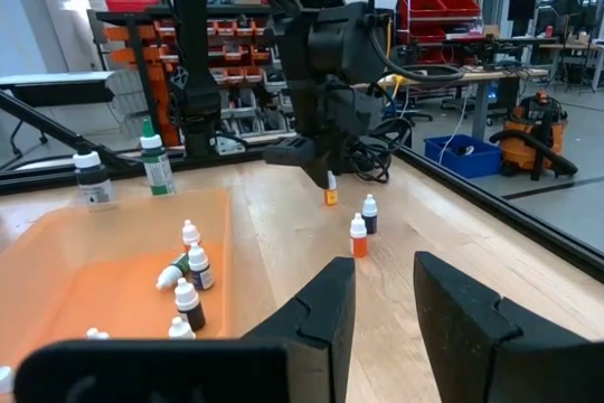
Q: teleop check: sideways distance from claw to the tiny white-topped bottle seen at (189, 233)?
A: Left: 17.6 centimeters
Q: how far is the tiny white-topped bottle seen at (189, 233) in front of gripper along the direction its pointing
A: 23.9 centimeters
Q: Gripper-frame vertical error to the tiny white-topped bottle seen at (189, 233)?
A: Down: 10.2 centimeters
